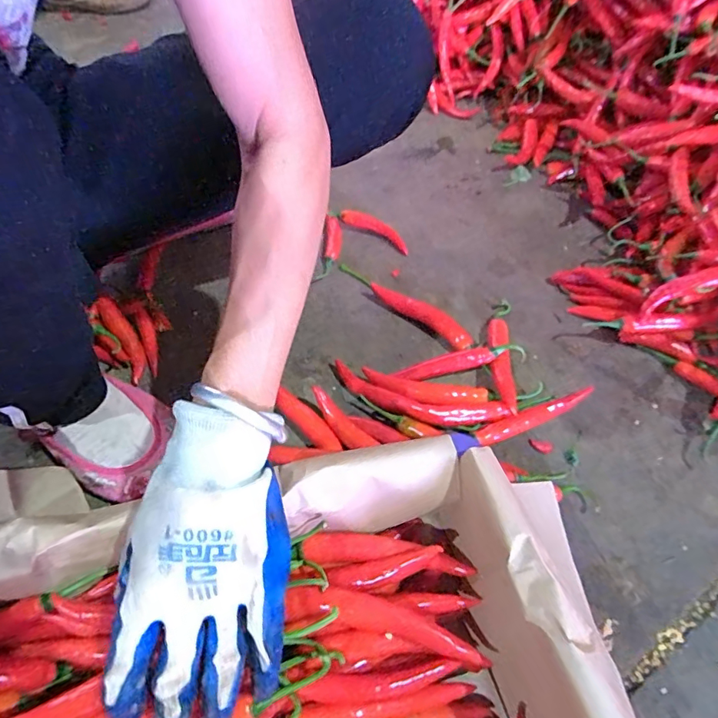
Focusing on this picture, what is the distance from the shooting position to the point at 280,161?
299 millimetres

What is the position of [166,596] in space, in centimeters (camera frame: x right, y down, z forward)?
(-9.8, 12.0, 24.5)

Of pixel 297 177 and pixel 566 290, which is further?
pixel 566 290

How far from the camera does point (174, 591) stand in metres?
0.246

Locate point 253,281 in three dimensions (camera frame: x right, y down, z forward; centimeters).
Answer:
(-6.5, -4.7, 29.6)

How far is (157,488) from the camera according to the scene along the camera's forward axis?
0.891 ft

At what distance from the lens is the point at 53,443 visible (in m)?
0.432

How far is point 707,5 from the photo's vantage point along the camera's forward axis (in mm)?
617

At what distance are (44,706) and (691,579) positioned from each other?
488mm

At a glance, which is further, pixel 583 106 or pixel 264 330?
pixel 583 106

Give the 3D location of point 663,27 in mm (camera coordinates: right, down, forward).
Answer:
(407, -443, 644)

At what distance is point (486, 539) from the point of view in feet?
1.051

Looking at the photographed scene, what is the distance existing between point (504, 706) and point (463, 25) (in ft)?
3.125

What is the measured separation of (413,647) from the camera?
328 mm

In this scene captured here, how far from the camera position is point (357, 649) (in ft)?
1.066

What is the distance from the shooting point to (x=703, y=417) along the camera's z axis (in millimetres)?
486

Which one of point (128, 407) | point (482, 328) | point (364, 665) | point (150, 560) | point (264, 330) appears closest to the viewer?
point (150, 560)

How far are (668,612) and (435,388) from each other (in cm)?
26.9

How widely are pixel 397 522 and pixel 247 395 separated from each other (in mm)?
155

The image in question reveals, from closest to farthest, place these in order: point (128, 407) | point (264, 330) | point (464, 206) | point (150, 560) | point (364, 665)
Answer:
point (150, 560) → point (264, 330) → point (364, 665) → point (128, 407) → point (464, 206)

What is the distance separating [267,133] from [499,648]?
1.206 feet

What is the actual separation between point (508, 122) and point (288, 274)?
2.199ft

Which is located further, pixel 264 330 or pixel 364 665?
pixel 364 665
